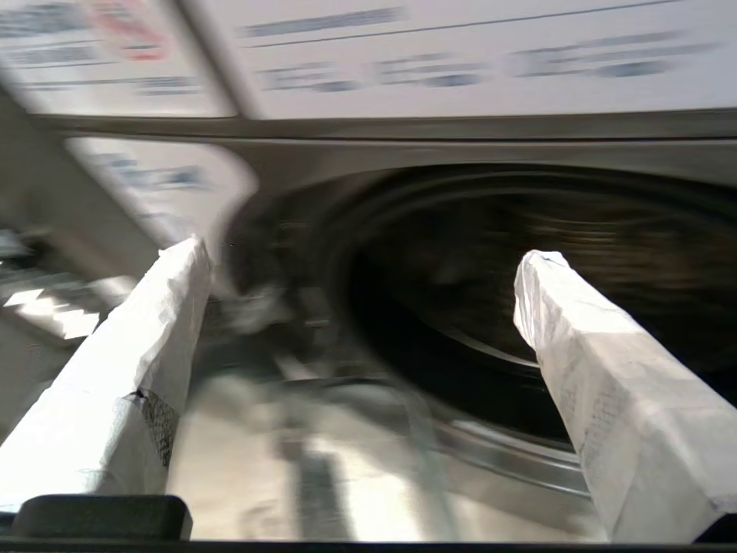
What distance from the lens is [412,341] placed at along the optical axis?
0.604 m

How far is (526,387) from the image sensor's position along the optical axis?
0.618 metres

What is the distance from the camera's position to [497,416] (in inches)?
23.94

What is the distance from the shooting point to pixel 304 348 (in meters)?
0.555

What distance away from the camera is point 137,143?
0.331 m

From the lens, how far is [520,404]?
0.608 metres

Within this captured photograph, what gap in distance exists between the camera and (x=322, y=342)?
54.9 cm
